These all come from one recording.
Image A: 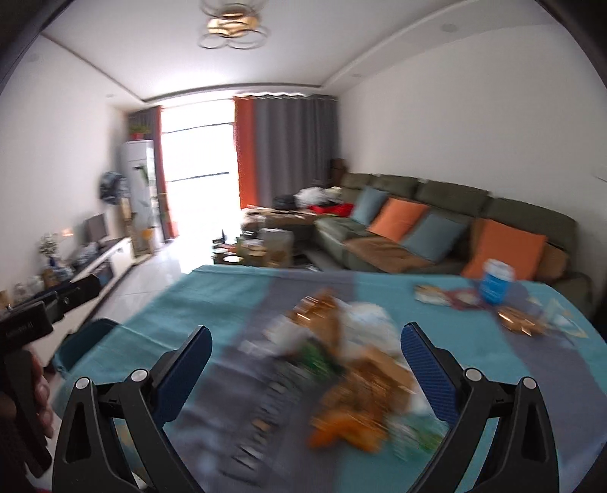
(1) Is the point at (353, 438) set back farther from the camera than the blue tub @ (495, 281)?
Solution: No
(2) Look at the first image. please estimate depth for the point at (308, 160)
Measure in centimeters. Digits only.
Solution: 368
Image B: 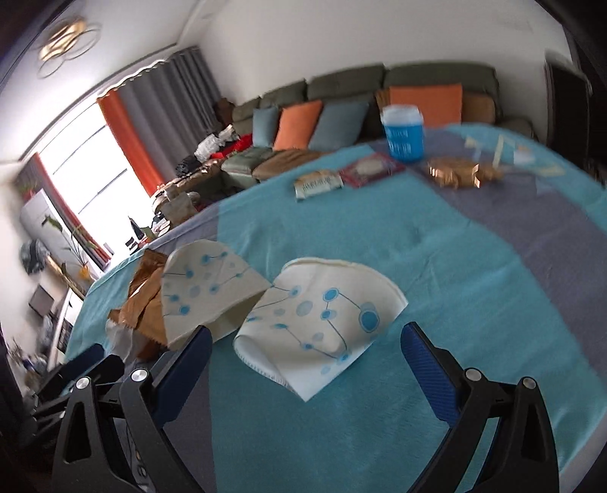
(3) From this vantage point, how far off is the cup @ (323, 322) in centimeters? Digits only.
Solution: 12
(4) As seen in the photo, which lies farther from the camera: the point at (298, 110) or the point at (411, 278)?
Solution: point at (298, 110)
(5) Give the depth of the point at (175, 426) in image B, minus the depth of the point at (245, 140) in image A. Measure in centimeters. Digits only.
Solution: -316
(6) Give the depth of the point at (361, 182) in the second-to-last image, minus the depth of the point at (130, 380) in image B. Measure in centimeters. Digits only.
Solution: 267
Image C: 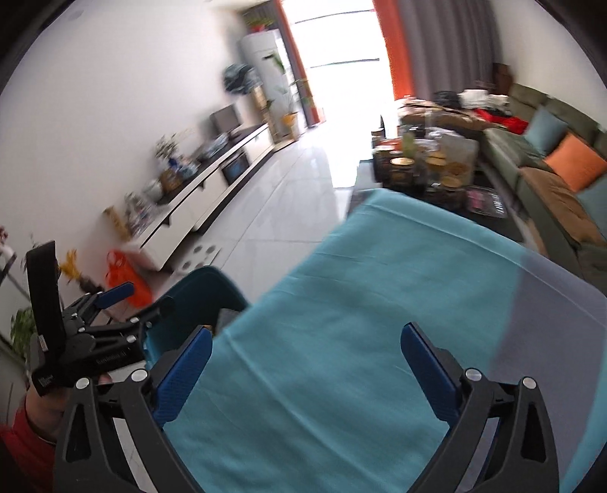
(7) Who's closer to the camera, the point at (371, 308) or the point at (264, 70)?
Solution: point at (371, 308)
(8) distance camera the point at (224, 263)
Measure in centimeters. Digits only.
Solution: 145
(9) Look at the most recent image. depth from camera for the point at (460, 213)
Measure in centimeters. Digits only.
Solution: 70
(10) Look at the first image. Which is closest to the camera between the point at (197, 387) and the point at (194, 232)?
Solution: point at (197, 387)
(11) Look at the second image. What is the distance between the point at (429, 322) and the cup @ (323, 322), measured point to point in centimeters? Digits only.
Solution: 7
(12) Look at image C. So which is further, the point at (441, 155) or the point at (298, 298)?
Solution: point at (441, 155)
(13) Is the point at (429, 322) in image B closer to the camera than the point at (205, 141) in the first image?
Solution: Yes
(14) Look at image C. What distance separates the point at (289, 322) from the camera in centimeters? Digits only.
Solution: 21
